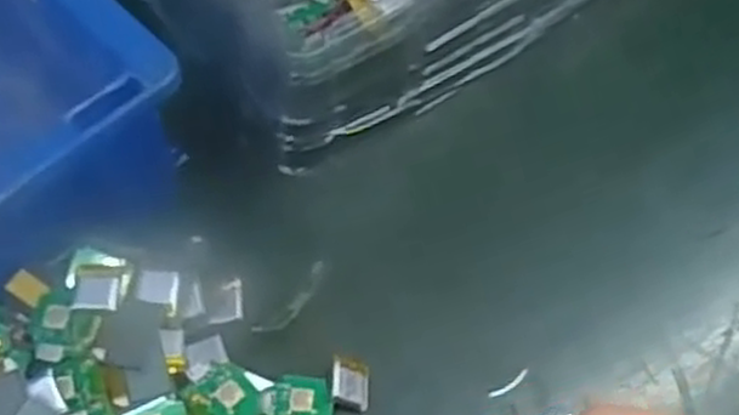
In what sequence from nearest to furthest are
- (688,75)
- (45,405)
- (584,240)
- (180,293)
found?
(45,405)
(180,293)
(584,240)
(688,75)

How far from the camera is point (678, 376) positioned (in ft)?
1.05

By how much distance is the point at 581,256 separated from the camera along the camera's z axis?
0.35 meters

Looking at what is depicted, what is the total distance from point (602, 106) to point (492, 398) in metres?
0.14

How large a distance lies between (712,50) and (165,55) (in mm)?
242

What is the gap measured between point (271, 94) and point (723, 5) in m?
0.22

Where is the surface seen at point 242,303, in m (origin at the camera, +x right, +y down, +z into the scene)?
(-0.044, 0.033, 0.325)

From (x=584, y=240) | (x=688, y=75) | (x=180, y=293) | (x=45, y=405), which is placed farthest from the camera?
(x=688, y=75)

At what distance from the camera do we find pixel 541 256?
0.35 metres

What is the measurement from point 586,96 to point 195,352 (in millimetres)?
191

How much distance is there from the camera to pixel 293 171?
1.151ft

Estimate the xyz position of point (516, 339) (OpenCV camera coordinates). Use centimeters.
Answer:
(5.2, 4.7, 33.0)

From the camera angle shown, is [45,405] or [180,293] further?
[180,293]

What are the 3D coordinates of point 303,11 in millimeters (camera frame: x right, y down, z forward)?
(-23, -69, 328)

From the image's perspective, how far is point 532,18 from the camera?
14.01 inches

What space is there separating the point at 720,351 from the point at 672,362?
0.057ft

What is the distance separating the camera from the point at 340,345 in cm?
32.4

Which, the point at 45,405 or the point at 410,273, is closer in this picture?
the point at 45,405

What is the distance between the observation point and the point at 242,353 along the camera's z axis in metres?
0.32

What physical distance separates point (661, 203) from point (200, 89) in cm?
18.4

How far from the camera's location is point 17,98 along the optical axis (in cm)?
34.1

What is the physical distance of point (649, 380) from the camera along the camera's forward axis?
319 mm
